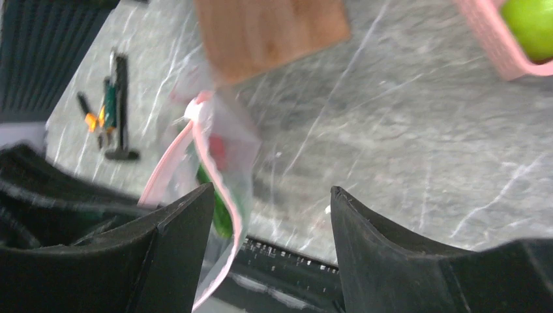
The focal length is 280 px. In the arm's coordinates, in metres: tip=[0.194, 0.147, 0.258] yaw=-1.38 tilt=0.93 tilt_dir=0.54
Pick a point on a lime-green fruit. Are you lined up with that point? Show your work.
Lime-green fruit: pixel (527, 14)
Going straight down, the gripper lands at: (358, 165)
Gap right in the image: about 0.158 m
Gap up in the image: about 0.140 m
Image right, in the arm's axes = (cos(yaw), sin(yaw)) = (cos(-1.38), sin(-1.38)) = (0.190, -0.982)
Image up, in the arm's axes = (-sin(yaw), cos(yaw)) = (0.982, 0.190)
Move = gap right * image right + gap up * image up = 0.158 * (0.190, -0.982) + 0.140 * (0.982, 0.190) = (0.168, -0.129) m
New position = tip + move = (0.194, 0.147) + (0.168, -0.129) = (0.362, 0.018) m
Distance to move = sqrt(0.168^2 + (-0.129)^2) = 0.212 m
Lined up (within 0.02 m)? 0.212 >= 0.02, so no
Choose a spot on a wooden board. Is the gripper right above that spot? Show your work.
Wooden board: pixel (259, 32)
Going straight down, the gripper lands at: (358, 165)
Gap right in the image: about -0.138 m
Gap up in the image: about 0.193 m
Image right, in the arm's axes = (cos(yaw), sin(yaw)) = (cos(-1.38), sin(-1.38)) = (0.190, -0.982)
Image up, in the arm's axes = (-sin(yaw), cos(yaw)) = (0.982, 0.190)
Move = gap right * image right + gap up * image up = -0.138 * (0.190, -0.982) + 0.193 * (0.982, 0.190) = (0.163, 0.172) m
New position = tip + move = (0.194, 0.147) + (0.163, 0.172) = (0.357, 0.319) m
Distance to move = sqrt(0.163^2 + 0.172^2) = 0.237 m
Lined up (within 0.02 m)? 0.237 >= 0.02, so no
